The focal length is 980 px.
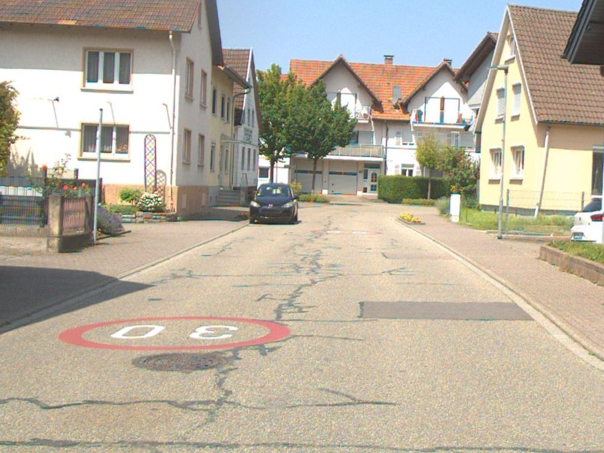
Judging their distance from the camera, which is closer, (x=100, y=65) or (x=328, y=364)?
(x=328, y=364)

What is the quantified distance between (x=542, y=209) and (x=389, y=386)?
114ft

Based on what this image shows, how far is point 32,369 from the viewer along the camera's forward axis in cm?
844

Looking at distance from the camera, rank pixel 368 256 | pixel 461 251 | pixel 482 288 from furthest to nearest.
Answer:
pixel 461 251 → pixel 368 256 → pixel 482 288

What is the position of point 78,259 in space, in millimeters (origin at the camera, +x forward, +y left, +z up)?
(18360, 4064, -570)

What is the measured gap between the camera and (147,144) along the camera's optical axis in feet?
112

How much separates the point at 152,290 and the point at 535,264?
795cm

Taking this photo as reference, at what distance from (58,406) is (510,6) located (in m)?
40.7

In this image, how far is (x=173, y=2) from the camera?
3541 centimetres

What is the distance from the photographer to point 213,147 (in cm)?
4937

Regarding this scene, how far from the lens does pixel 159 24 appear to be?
33695mm

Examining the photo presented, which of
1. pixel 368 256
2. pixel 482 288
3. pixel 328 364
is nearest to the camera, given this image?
pixel 328 364

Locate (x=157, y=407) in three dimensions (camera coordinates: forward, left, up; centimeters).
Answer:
(700, 100, -120)

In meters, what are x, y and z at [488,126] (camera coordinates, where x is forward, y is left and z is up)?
(48.00, -9.31, 4.76)

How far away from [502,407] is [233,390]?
1999mm

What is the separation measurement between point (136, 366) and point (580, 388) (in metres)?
3.67

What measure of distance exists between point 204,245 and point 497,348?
49.6ft

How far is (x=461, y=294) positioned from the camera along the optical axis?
13745 millimetres

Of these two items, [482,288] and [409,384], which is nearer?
[409,384]

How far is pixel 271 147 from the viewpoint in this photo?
6758 cm

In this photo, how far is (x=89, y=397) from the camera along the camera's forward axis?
24.1 feet

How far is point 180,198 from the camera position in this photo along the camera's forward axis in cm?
3473
